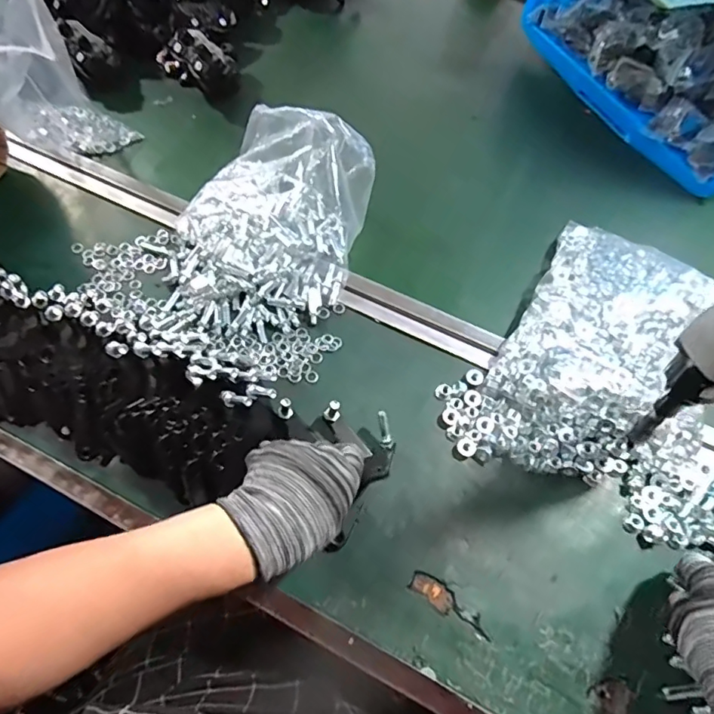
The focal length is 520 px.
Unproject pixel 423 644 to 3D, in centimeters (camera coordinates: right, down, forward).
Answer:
(5.2, 22.7, 41.1)

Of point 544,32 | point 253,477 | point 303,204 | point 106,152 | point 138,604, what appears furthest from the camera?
point 544,32

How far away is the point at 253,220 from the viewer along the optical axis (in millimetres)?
564

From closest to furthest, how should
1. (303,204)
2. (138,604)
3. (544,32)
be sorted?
(138,604)
(303,204)
(544,32)

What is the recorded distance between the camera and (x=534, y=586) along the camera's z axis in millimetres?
433

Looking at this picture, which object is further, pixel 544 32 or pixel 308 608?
pixel 544 32

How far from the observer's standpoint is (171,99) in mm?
700

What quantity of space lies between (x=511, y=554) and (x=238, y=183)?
46.5cm

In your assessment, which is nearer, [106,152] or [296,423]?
[296,423]

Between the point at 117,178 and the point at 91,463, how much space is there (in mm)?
362

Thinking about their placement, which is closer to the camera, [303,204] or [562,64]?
[303,204]

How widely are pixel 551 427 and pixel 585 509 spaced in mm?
76

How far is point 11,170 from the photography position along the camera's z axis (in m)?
0.621

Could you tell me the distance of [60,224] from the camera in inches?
23.40

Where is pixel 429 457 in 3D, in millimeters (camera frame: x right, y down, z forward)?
(67, 93, 479)

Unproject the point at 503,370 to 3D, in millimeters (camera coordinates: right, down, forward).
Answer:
(140, 13, 499)

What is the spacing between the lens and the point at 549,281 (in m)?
0.540

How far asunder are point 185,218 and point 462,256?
12.38 inches

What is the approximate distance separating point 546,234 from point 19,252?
0.601 meters

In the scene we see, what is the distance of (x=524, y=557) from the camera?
442mm

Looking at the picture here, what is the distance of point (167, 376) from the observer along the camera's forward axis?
1.567ft

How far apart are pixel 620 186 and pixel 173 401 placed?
59.5 centimetres

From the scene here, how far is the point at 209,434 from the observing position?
440 mm
